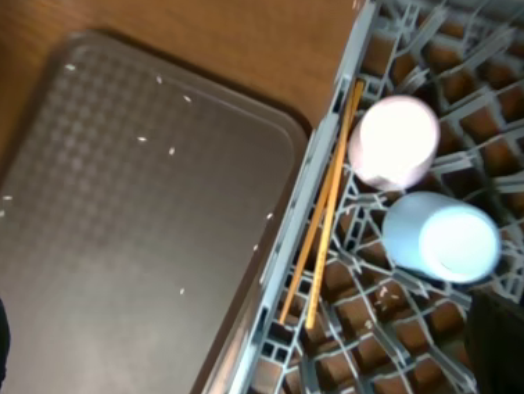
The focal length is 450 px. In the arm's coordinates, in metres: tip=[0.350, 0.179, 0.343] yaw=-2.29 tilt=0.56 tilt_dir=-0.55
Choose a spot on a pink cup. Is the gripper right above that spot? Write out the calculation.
Pink cup: pixel (394, 140)
Where the gripper would land: (274, 248)
Error right in the picture: about 0.092 m
Error up in the picture: about 0.085 m
Picture right, in the arm's axes = (cos(yaw), sin(yaw)) = (cos(-2.29), sin(-2.29)) = (-0.659, -0.752)
Picture up, in the arm's axes = (-sin(yaw), cos(yaw)) = (0.752, -0.659)
Move = error right * picture right + error up * picture up = 0.092 * (-0.659, -0.752) + 0.085 * (0.752, -0.659) = (0.003, -0.125) m
New position = tip + move = (0.350, 0.179) + (0.003, -0.125) = (0.353, 0.054) m
Length of the move = sqrt(0.003^2 + (-0.125)^2) = 0.125 m
Lined up (within 0.02 m)? 0.125 >= 0.02, so no
